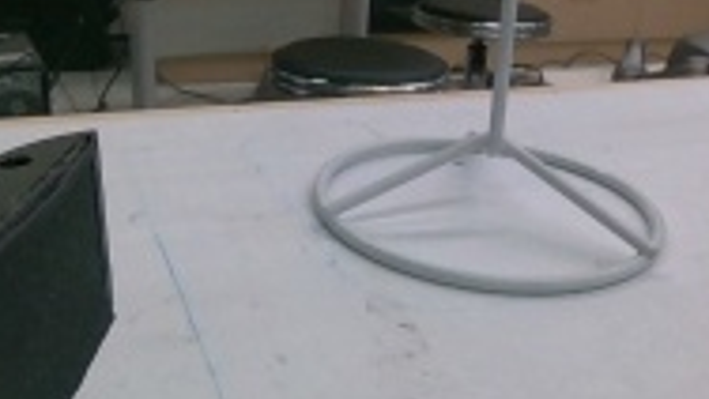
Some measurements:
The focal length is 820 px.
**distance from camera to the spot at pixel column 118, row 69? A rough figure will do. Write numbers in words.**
One hundred four inches

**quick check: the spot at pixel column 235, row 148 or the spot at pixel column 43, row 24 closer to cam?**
The spot at pixel column 235, row 148

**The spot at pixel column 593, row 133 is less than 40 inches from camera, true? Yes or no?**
Yes

